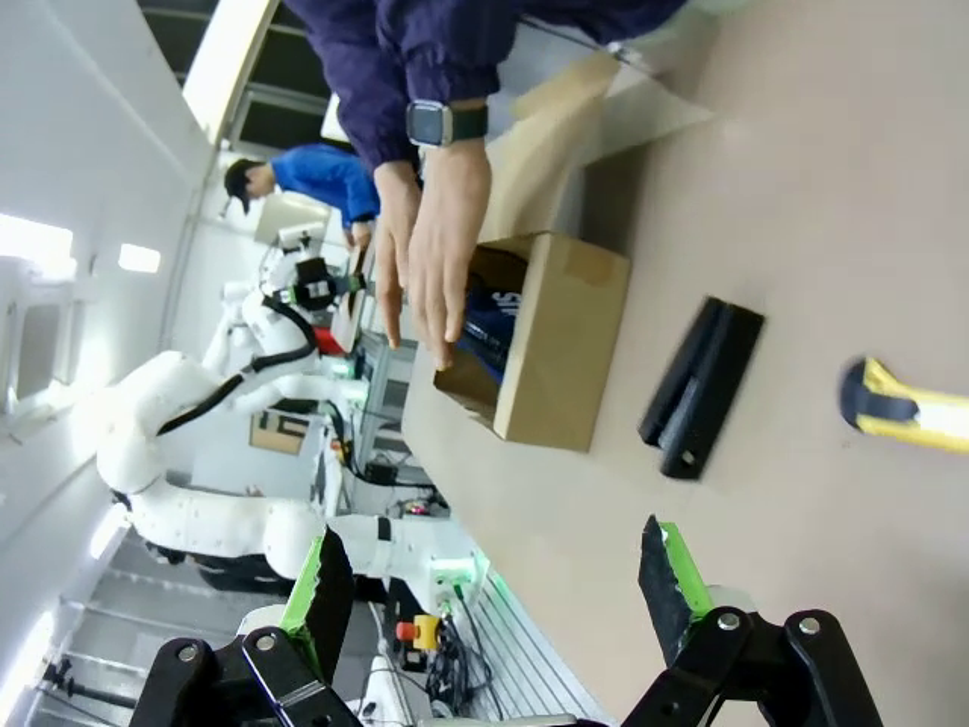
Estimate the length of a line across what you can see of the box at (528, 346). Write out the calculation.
True size ≈ 17.8 cm
Edge pixels: (505, 438), (557, 234)
Size in pixels = √((557 - 505)² + (438 - 234)²) = 211 px
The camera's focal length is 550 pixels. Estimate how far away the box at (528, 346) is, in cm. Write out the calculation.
Distance from the camera = focal length × true size / size in pixels = 550 × 17.8 / 211 = 46.4 cm
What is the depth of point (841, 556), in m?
0.241
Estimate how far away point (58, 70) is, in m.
1.746
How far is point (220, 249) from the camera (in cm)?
551.1
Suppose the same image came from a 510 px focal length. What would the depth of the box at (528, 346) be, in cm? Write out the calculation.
Distance from the camera = focal length × true size / size in pixels = 510 × 17.8 / 211 = 43.0 cm
